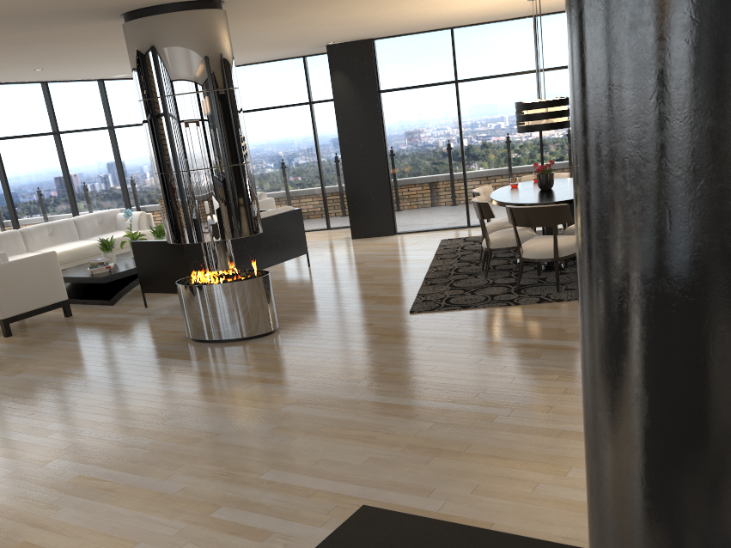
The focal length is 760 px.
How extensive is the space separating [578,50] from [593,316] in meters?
0.69

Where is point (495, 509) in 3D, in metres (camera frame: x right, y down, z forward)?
(0.58, 1.05, 3.30)

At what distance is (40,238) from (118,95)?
2858 mm

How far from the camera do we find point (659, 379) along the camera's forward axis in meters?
1.96

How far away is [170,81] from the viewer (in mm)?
6224

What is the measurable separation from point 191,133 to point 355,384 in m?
2.55

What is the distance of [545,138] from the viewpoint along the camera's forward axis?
424 inches

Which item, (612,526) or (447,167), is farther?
(447,167)

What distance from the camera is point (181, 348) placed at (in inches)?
263

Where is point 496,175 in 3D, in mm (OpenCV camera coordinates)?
(1883, -1396, 11011)

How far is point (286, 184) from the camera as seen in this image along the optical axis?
42.2 feet

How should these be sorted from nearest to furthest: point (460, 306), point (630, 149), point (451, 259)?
point (630, 149) < point (460, 306) < point (451, 259)

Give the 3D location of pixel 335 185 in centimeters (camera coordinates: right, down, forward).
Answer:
(-49, -144, 1270)

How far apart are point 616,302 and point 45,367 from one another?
5.82 m

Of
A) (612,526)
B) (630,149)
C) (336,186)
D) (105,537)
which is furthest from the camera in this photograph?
(336,186)

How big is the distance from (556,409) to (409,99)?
7464 millimetres

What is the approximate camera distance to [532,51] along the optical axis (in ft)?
34.7

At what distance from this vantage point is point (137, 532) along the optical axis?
352 cm

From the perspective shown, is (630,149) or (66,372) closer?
(630,149)

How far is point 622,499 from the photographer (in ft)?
6.89

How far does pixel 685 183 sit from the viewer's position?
184cm

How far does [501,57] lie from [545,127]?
405cm

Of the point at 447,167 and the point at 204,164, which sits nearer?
the point at 204,164
